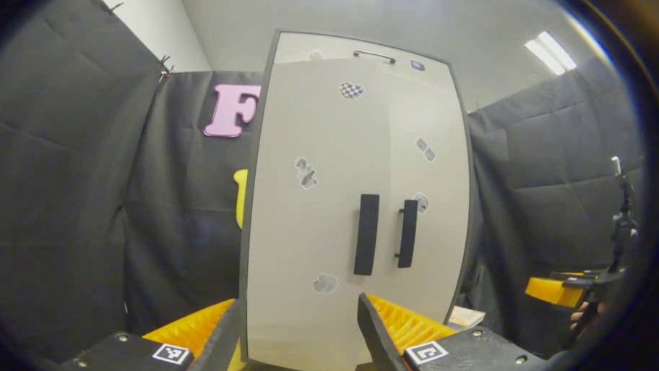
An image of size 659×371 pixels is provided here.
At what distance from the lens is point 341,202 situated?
0.451 meters

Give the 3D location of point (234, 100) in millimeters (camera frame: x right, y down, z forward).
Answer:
(-458, -481, 1002)

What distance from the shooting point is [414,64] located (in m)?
0.574

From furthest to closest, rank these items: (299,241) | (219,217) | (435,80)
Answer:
(219,217), (435,80), (299,241)

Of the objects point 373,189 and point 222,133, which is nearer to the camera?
point 373,189

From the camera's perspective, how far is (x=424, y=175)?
1.663ft

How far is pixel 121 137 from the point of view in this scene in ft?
2.238

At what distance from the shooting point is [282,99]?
478mm

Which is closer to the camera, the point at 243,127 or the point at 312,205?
the point at 312,205

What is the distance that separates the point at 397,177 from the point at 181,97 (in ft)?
3.646

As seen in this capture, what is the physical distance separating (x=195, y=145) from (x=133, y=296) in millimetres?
879

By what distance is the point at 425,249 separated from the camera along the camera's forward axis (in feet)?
1.610

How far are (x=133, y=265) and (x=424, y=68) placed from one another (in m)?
1.405

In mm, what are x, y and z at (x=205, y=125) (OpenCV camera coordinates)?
(-578, -328, 943)

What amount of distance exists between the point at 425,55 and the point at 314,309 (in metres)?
0.864

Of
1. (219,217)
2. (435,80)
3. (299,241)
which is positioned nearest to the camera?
(299,241)

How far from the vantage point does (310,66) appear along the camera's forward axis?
494 millimetres

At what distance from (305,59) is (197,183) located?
73.7 cm

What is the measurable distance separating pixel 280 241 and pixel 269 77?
17.03 inches

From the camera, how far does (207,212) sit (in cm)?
88.7

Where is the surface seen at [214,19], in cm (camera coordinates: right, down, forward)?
(-104.3, -186.5, 147.5)

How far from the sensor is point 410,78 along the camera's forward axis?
0.563m
